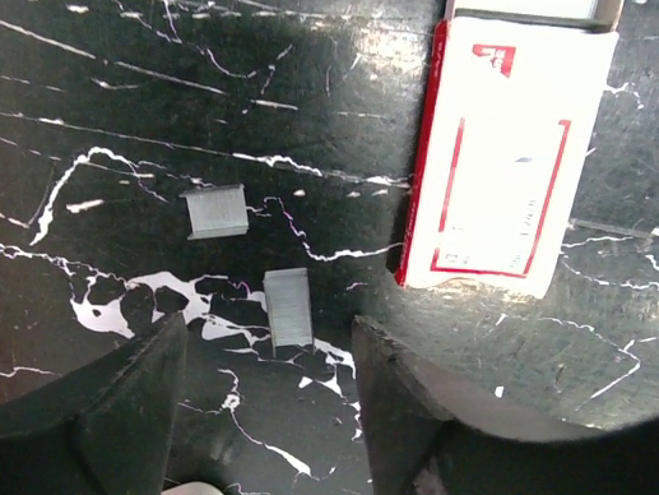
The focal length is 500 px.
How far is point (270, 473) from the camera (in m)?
0.174
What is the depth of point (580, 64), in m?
0.115
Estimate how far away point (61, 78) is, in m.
0.133
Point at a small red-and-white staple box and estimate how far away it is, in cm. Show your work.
Location: (507, 158)
Endpoints: (426, 94), (590, 137)
Apparent size = √((590 − 426)² + (137 − 94)²) = 170 px
True size ≈ 4.1 cm
Distance from the camera = focal length × true size / apparent size = 500 × 4.1 / 170 = 12.1 cm
